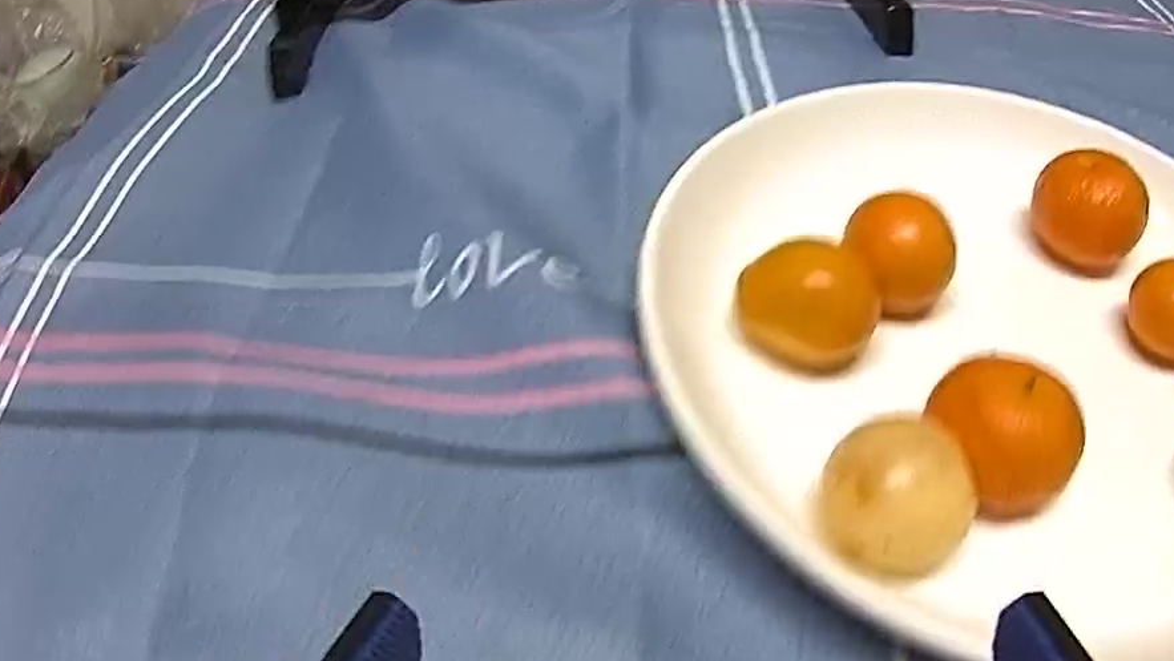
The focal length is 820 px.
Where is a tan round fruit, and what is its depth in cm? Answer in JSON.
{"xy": [899, 496], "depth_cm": 18.0}
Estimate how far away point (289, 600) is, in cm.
18.6
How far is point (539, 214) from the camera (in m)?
0.288
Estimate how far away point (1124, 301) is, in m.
0.276
